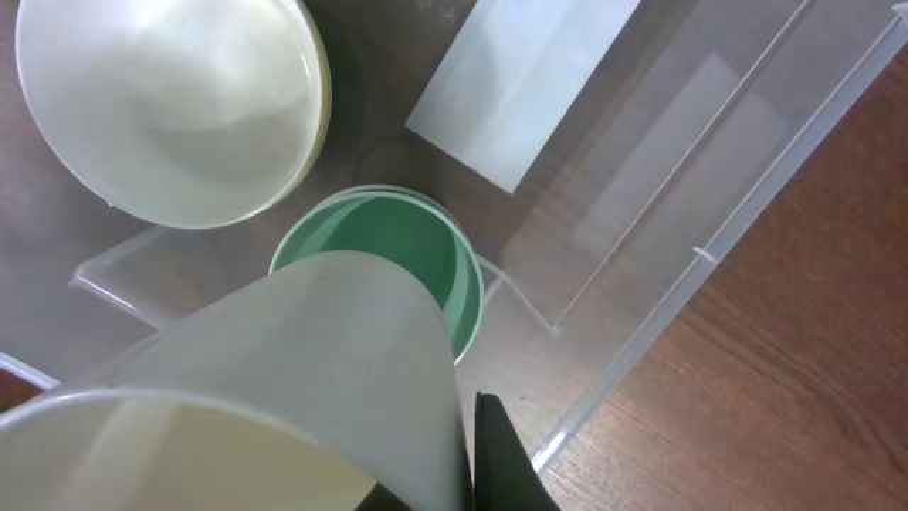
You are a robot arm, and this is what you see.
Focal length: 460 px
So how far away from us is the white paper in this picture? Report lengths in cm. 25 centimeters
